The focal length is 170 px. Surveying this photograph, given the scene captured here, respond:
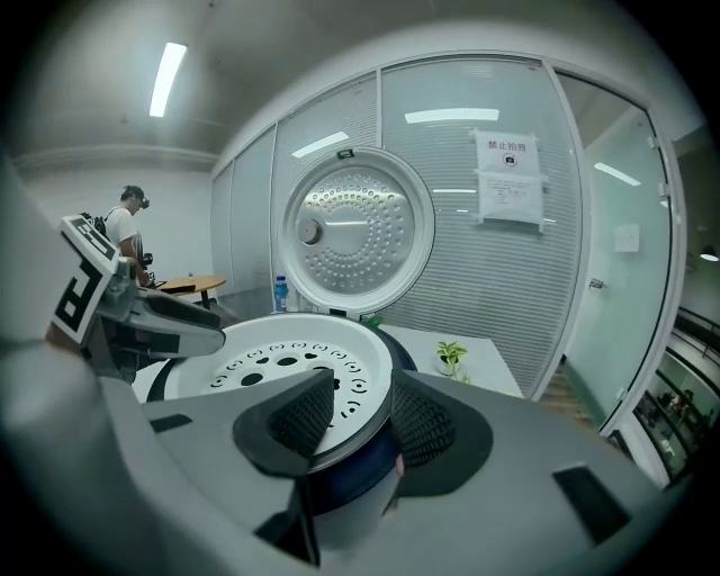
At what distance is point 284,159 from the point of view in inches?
49.10

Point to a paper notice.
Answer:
(510, 181)

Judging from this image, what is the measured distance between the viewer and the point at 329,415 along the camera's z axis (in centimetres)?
9.5

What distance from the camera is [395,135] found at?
77.3 cm

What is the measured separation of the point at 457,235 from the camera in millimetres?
752

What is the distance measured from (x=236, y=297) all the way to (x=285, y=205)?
98.34 inches

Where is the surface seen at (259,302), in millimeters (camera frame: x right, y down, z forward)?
(-1135, 171, 1804)

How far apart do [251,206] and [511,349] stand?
8.269ft

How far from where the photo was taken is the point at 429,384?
0.079 meters

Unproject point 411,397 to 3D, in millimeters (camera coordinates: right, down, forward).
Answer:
(30, 62, 83)

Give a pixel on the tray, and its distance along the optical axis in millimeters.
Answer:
(281, 353), 203 millimeters

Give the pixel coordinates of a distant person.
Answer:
(125, 224)

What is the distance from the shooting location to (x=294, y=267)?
0.989 feet

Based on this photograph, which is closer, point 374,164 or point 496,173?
point 374,164

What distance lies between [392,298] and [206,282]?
81.62 inches

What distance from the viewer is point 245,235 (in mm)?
1745

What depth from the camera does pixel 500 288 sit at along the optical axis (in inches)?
27.21

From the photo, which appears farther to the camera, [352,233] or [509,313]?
[509,313]

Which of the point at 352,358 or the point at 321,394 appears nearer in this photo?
the point at 321,394

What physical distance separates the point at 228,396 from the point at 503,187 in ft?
3.392
